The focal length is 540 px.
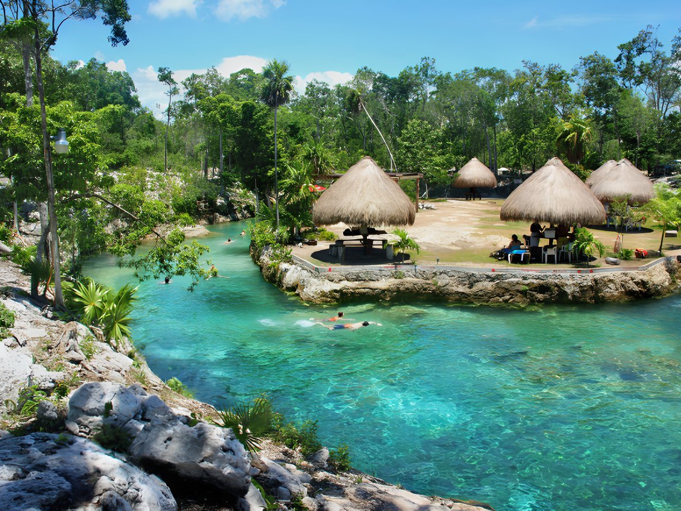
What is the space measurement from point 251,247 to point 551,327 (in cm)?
1637

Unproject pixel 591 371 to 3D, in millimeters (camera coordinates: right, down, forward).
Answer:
(6388, 2949, 13718)

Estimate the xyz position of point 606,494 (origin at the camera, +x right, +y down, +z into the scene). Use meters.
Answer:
(4.36, 3.91, 8.83)

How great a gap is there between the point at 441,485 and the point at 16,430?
21.0ft

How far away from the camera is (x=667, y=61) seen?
5154 cm

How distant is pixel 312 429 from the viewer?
32.3 feet

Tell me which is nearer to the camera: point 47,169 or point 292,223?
point 47,169

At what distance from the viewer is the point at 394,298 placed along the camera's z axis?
2034 centimetres

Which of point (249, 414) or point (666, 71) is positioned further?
point (666, 71)

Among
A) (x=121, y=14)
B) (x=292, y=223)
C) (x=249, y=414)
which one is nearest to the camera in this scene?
(x=249, y=414)

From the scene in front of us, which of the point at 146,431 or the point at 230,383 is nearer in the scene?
the point at 146,431

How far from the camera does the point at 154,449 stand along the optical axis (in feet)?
19.1

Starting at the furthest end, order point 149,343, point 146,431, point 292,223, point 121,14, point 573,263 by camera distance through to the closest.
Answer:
point 292,223 > point 573,263 > point 149,343 > point 121,14 > point 146,431

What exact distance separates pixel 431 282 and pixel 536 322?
4.08 meters

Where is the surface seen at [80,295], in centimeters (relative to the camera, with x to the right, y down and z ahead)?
(-624, 97, 1299)

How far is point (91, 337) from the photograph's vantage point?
11.4m

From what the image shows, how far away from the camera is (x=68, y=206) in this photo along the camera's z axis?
13.3 m

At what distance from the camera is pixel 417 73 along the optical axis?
63.2 metres

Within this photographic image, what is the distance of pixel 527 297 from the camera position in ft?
64.1

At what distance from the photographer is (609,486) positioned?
9051 mm

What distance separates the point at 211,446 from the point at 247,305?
1449 centimetres

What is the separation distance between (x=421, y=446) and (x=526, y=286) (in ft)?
35.3

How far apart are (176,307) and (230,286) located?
338cm
